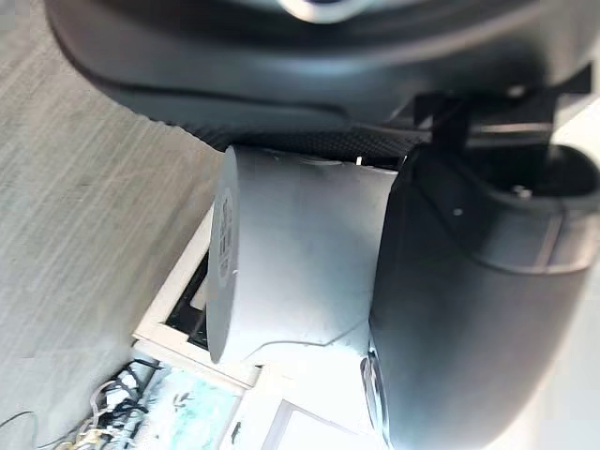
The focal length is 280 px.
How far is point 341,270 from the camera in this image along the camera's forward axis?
0.075 meters

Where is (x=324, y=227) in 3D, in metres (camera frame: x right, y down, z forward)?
(0.003, -0.003, 0.075)

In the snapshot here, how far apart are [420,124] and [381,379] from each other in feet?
0.202

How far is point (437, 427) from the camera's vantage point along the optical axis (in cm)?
6.2

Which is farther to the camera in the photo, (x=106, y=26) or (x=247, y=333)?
(x=247, y=333)

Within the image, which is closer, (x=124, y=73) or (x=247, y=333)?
(x=124, y=73)

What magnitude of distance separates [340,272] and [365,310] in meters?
0.013

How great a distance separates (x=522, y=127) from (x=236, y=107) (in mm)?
51

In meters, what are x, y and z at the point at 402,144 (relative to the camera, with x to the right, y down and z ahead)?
(0.022, -0.023, 0.069)

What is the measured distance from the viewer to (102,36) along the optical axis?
41 mm

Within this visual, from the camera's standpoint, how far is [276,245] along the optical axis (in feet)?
0.236

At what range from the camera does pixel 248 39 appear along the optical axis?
4.1 cm

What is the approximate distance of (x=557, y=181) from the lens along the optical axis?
0.151 feet

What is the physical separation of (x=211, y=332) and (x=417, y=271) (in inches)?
2.69

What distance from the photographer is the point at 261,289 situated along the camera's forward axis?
0.071m

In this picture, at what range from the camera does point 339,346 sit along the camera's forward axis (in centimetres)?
7.7
